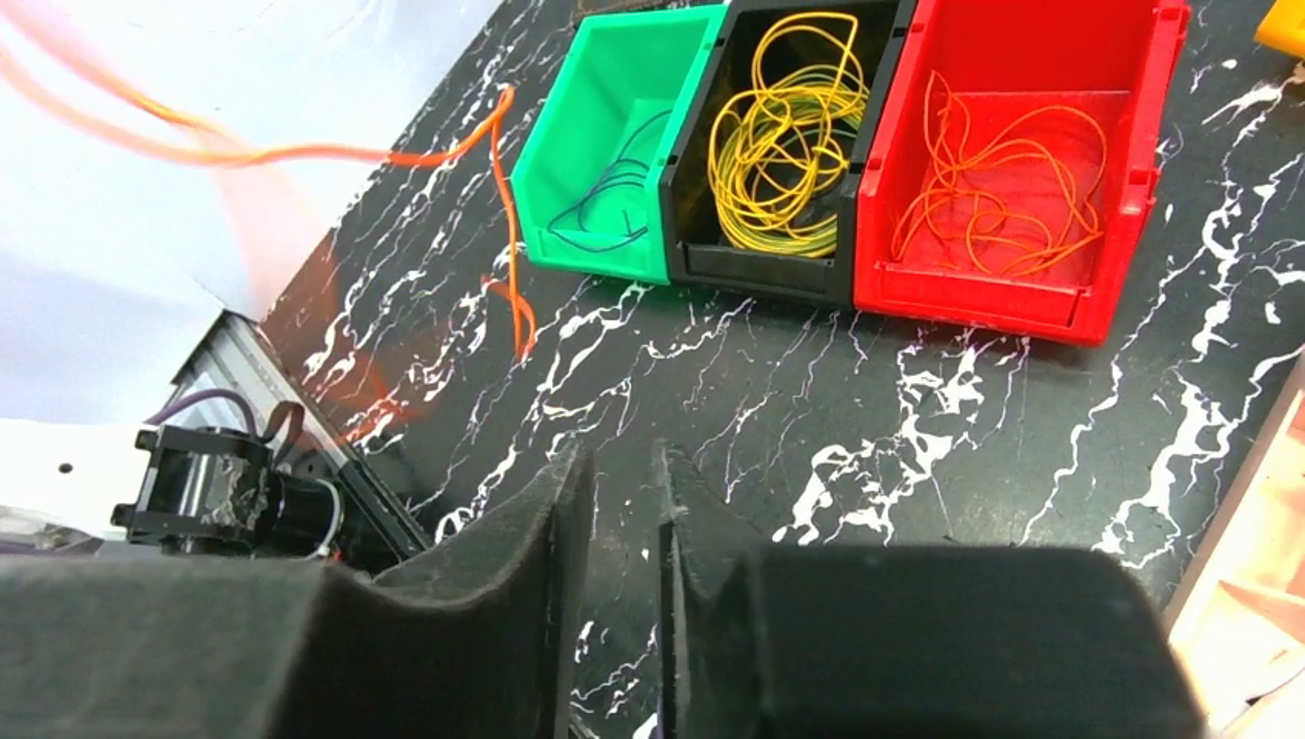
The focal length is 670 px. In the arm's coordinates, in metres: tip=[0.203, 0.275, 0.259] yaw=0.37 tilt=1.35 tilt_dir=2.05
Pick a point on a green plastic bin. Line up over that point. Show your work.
Green plastic bin: at (613, 114)
Going straight down, the gripper lands at: (848, 592)
Offset right in the image ≈ -0.126 m
Offset up in the image ≈ 0.367 m
Image right, in the arm's axes = (cos(yaw), sin(yaw)) = (cos(0.37), sin(0.37)) = (0.932, 0.362)
Image up, in the arm's axes = (-sin(yaw), cos(yaw)) = (-0.362, 0.932)
Move = offset right × image right + offset up × image up = -0.126 × (0.932, 0.362) + 0.367 × (-0.362, 0.932) = (-0.250, 0.296) m
Goal = tip + move = (0.203, 0.275) + (-0.250, 0.296) = (-0.047, 0.571) m
Distance to move = √((-0.250)² + 0.296²) = 0.387 m
Lined up already (within 0.02 m)? 0.387 ≥ 0.02, so no
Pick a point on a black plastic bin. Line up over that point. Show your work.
Black plastic bin: at (704, 260)
Going straight down, the gripper lands at: (848, 592)
Offset right in the image ≈ -0.053 m
Offset up in the image ≈ 0.196 m
Image right, in the arm's axes = (cos(yaw), sin(yaw)) = (cos(0.37), sin(0.37)) = (0.932, 0.362)
Image up, in the arm's axes = (-sin(yaw), cos(yaw)) = (-0.362, 0.932)
Move = offset right × image right + offset up × image up = -0.053 × (0.932, 0.362) + 0.196 × (-0.362, 0.932) = (-0.120, 0.163) m
Goal = tip + move = (0.203, 0.275) + (-0.120, 0.163) = (0.083, 0.438) m
Distance to move = √((-0.120)² + 0.163²) = 0.202 m
Lined up already (within 0.02 m)? 0.202 ≥ 0.02, so no
